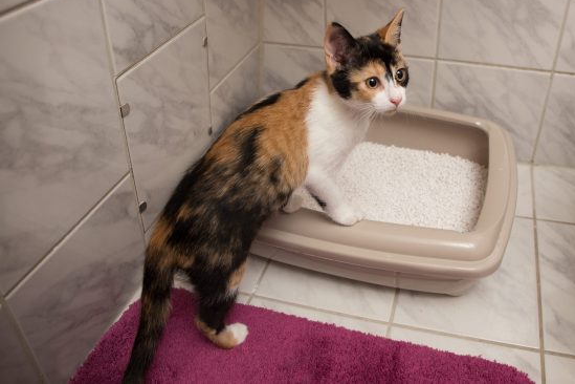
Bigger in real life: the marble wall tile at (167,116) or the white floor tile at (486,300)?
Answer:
marble wall tile
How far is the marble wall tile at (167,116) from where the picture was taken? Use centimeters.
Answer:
104.0
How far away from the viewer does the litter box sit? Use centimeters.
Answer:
102.7
